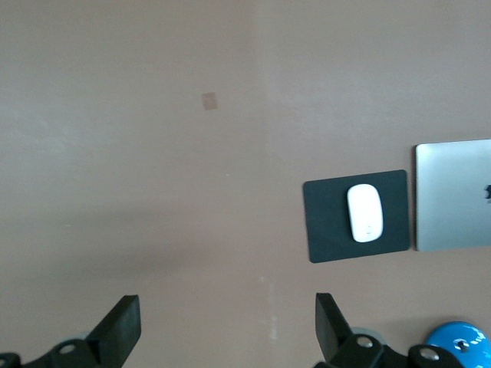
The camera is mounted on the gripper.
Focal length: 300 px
The mouse lies at roughly 56.5 cm from the camera.
Tip to tip, the mouse measures about 11.1 cm.
From the image, the width of the mouse is estimated at 6.5 cm.
